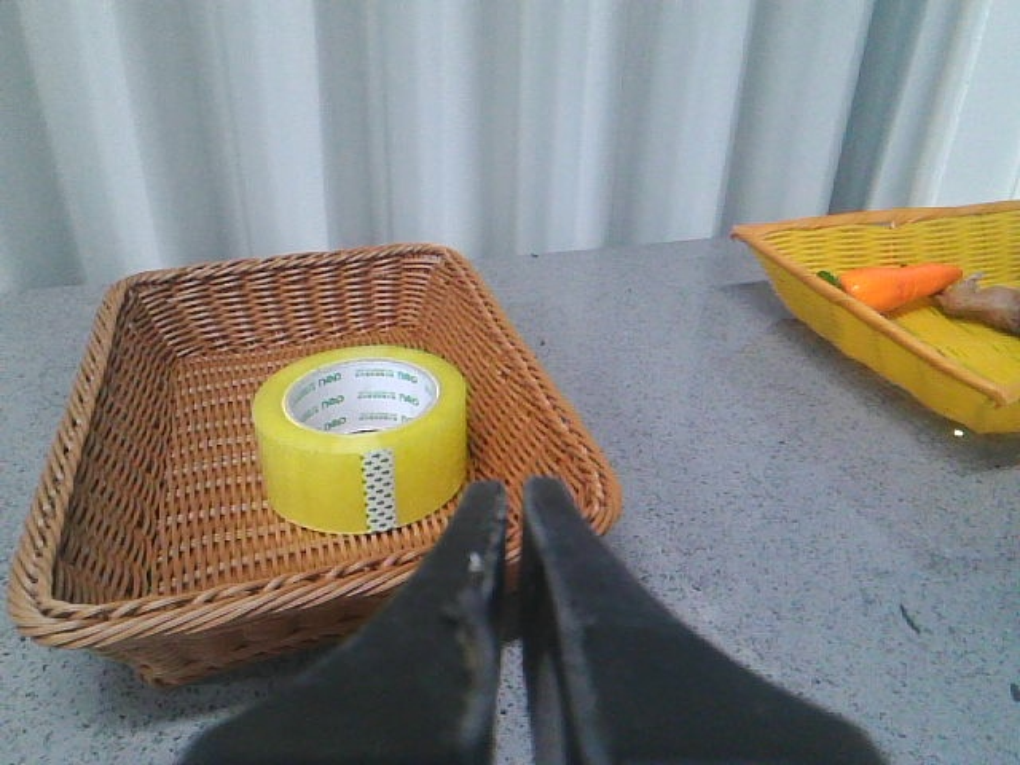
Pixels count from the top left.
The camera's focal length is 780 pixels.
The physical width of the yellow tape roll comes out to 10cm.
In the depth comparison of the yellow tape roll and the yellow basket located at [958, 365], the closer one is the yellow tape roll.
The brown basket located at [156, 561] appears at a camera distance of 37cm.
